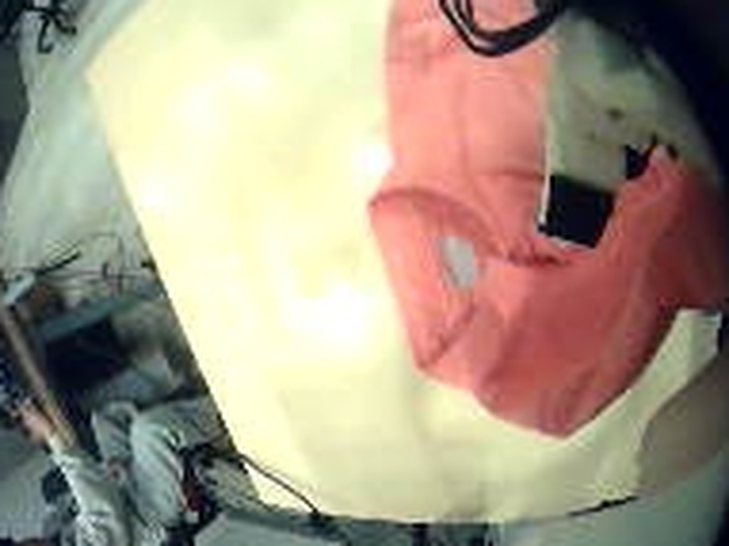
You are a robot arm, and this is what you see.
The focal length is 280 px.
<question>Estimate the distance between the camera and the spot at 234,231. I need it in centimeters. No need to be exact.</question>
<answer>28 cm</answer>
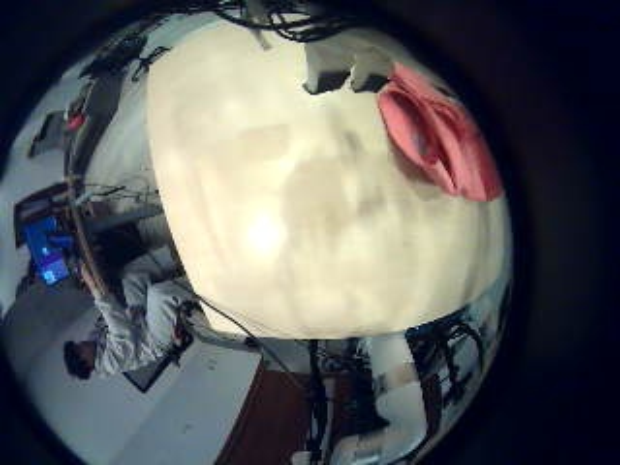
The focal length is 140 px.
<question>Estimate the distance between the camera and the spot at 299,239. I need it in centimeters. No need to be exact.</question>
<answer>20 cm</answer>
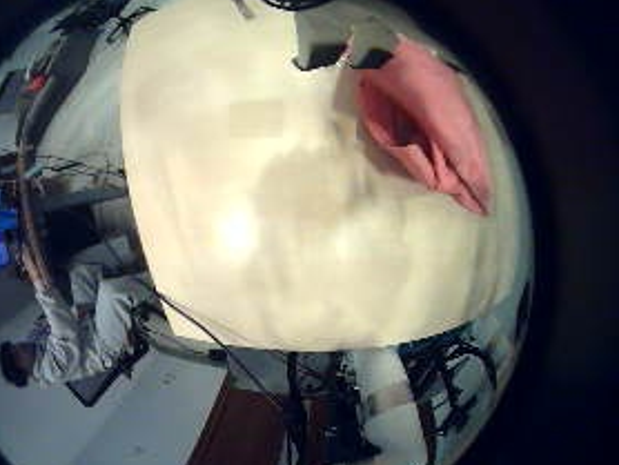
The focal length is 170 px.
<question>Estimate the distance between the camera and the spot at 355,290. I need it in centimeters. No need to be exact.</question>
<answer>24 cm</answer>
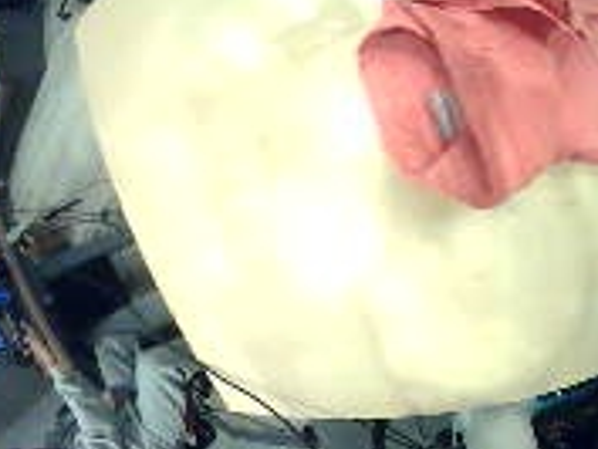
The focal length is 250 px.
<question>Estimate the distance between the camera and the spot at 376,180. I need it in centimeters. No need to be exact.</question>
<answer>21 cm</answer>
